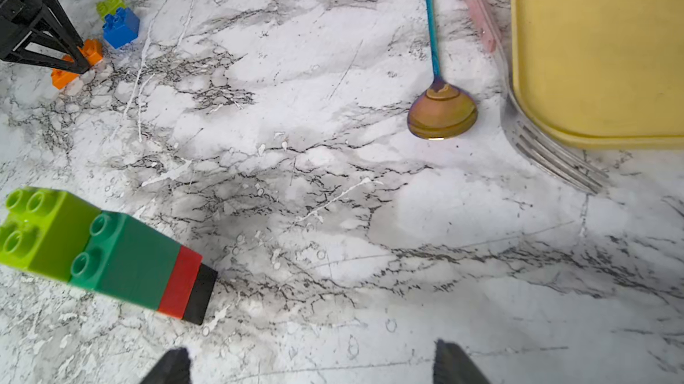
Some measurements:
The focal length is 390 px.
[request] In the picture, is moving to the lime brick at (41, 236) from the centre a move towards or away from the right edge?
A) away from B) towards
[reply] A
[request] Relative to the lime brick at (41, 236), is steering to the right a move away from or toward it?
A) toward B) away from
[reply] B
